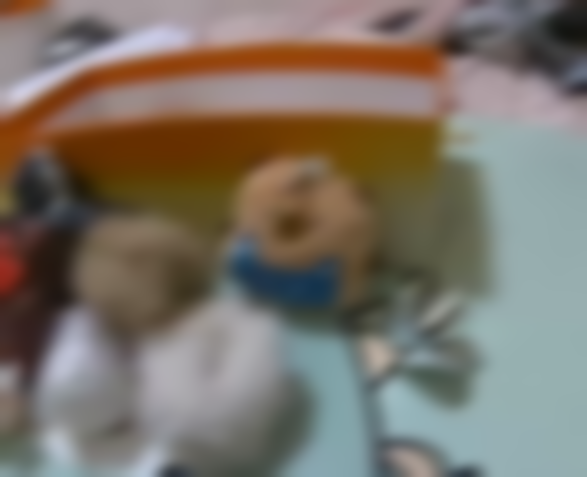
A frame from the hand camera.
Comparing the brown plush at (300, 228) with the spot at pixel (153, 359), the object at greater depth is the brown plush at (300, 228).
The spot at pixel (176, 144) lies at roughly 18.0 centimetres from the camera.
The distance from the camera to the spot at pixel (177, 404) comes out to 11.6 centimetres.
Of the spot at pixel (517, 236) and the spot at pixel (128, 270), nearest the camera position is the spot at pixel (128, 270).
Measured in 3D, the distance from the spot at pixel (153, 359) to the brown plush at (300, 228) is 6.2 centimetres.
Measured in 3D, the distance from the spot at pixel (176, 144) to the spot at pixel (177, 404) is 10.2 centimetres.
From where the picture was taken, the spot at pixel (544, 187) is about 24.7 centimetres away.
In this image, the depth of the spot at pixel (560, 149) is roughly 29.2 centimetres.
